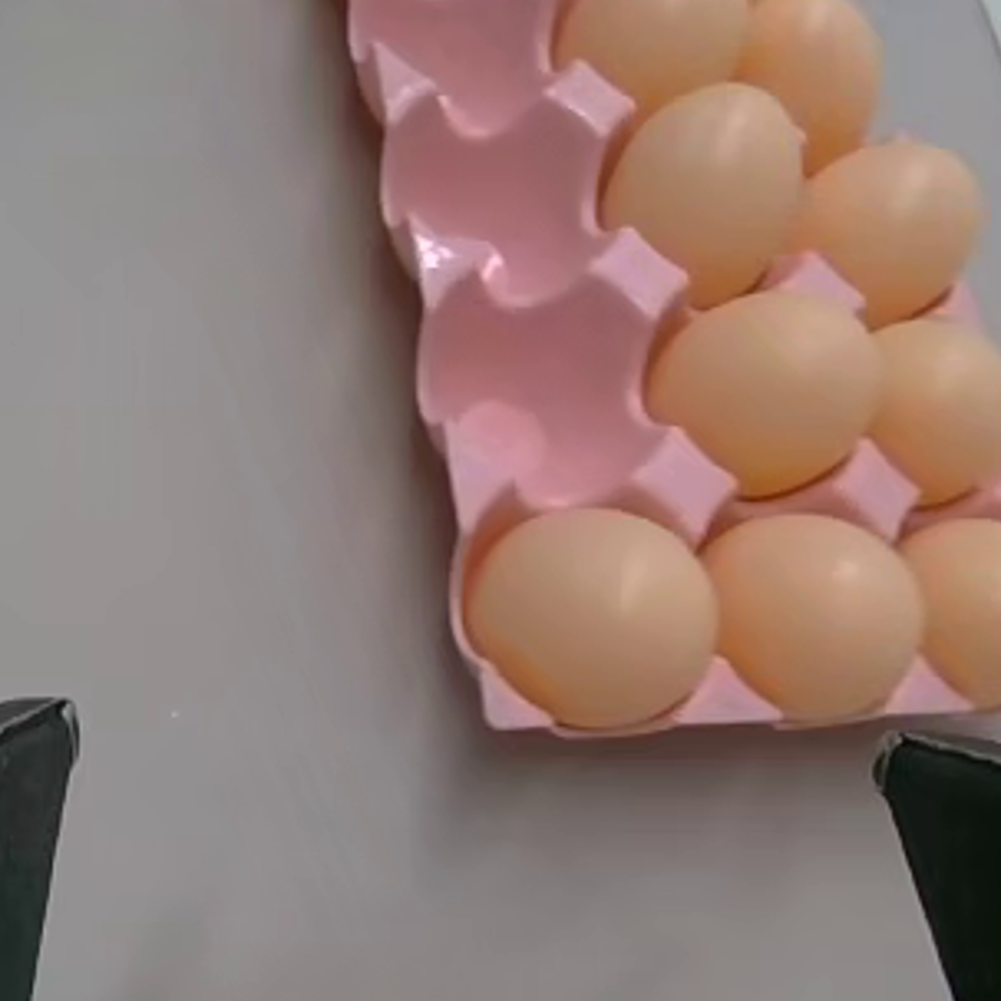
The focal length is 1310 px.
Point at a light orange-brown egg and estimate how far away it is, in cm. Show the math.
Pixel: (817, 602)
Opposite edges: (801, 518), (838, 719)
Size in pixels = sqrt((838 - 801)**2 + (719 - 518)**2) = 204 px
Real size ~ 3.7 cm
Depth = focal length * real size / size in pixels = 1310 * 3.7 / 204 = 23.8 cm
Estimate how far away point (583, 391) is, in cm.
25.4
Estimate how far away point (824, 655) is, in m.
0.225
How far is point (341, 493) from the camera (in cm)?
24.8
